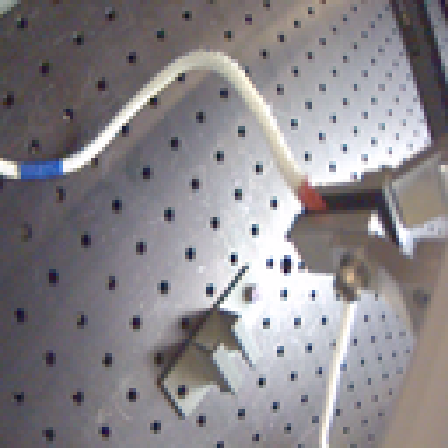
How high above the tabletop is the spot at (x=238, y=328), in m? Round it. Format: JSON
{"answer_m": 0.03}
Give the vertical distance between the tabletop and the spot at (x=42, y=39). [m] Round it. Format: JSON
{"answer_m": 0.00}
